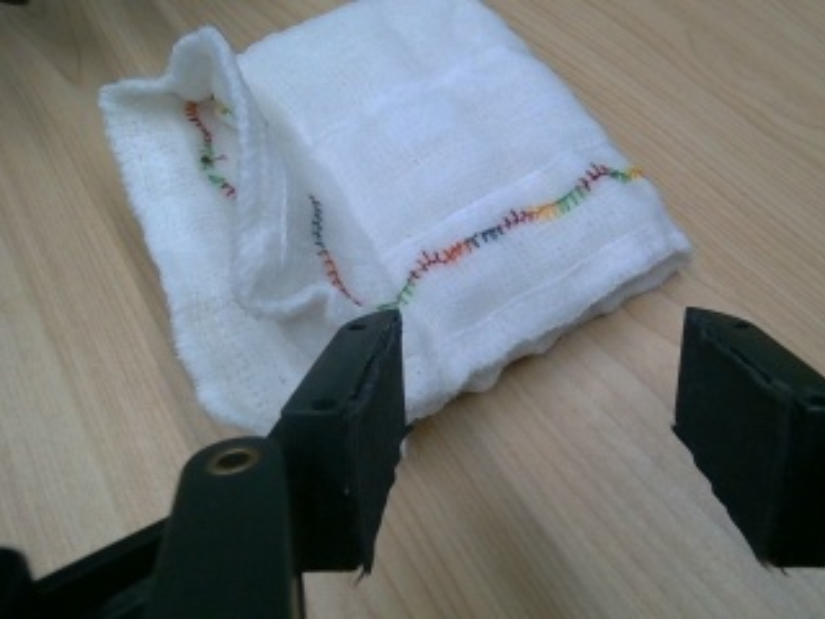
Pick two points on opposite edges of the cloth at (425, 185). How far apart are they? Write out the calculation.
True span ≈ 13.6 cm
Edge pixels: (160, 272), (599, 129)
Span in pixels = √((599 − 160)² + (272 − 129)²) = 462 px
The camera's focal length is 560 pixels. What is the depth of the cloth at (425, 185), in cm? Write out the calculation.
Depth = focal length × true span / span in pixels = 560 × 13.6 / 462 = 16.5 cm
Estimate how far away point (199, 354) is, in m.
0.15
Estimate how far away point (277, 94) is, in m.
0.18
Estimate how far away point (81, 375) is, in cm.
15.6
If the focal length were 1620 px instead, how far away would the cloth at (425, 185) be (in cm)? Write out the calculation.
Depth = focal length × true span / span in pixels = 1620 × 13.6 / 462 = 47.7 cm
